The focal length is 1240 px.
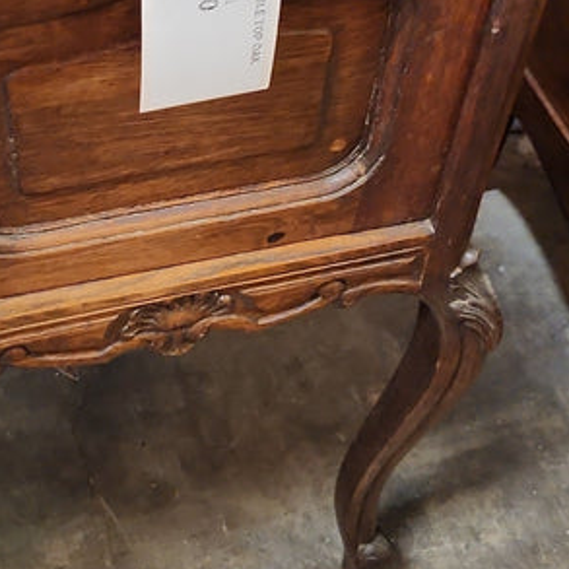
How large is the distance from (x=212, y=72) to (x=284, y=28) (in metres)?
0.05

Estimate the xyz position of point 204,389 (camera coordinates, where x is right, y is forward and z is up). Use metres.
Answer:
(-0.08, 1.30, -0.11)

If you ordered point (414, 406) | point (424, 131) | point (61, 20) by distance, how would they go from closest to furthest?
point (61, 20), point (424, 131), point (414, 406)

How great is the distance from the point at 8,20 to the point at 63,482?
0.69 m

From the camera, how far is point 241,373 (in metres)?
1.32

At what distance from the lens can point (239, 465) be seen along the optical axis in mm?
1245

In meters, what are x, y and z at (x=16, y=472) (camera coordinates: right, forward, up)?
(-0.26, 1.21, -0.18)

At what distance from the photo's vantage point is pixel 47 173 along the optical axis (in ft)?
2.30

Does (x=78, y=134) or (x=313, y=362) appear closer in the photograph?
(x=78, y=134)

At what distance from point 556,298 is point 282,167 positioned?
2.37 feet

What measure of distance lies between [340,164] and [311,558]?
0.52 metres

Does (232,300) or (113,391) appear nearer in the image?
(232,300)

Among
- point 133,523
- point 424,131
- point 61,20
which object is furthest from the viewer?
point 133,523

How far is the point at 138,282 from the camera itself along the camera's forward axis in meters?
0.78

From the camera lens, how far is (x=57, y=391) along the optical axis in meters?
1.28

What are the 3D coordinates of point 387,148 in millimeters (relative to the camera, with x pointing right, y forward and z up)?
(63, 770, 84)

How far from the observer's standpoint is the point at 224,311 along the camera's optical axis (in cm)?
83

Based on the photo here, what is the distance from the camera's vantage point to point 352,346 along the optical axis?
1355mm

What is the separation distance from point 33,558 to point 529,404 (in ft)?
1.73

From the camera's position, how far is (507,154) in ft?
5.12

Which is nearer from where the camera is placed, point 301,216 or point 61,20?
point 61,20

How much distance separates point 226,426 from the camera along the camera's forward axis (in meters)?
1.27

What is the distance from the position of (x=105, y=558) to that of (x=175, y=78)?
64 cm
